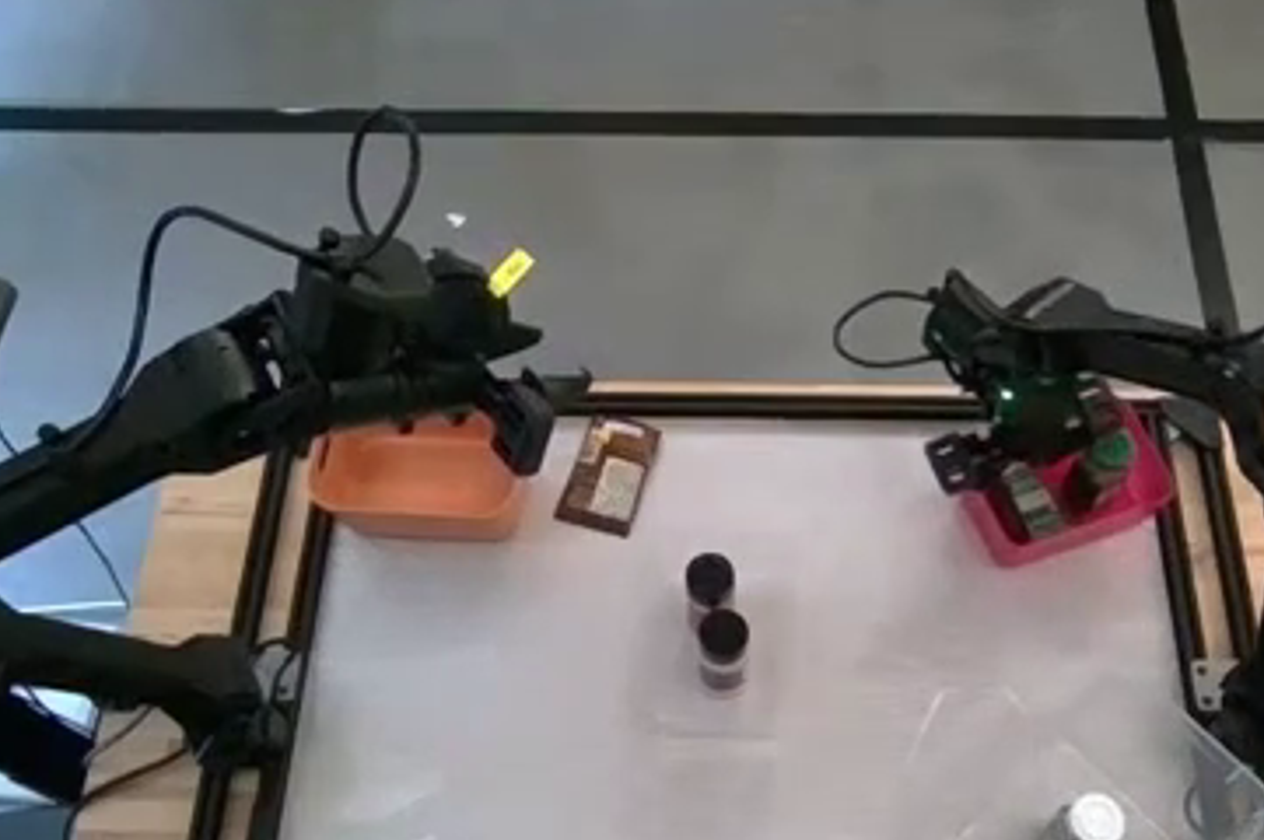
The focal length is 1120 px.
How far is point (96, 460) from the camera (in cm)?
64.6
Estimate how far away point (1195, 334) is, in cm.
78.8
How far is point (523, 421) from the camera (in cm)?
72.7
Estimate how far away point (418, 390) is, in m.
0.731
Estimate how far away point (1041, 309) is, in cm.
88.1
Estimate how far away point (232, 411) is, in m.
0.644
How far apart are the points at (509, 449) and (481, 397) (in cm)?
4.9
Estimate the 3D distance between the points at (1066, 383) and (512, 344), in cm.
44.9
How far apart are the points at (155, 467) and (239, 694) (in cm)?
29.3
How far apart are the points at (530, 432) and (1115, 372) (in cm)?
43.7
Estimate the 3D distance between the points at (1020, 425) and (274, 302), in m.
0.617
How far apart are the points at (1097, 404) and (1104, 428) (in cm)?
2.4
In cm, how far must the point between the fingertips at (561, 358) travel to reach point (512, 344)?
3.9
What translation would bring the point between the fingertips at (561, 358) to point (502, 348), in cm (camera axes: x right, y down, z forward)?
-4.4, -0.7, -0.2
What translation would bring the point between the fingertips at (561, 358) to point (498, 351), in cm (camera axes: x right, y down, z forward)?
-4.7, -0.5, -0.2
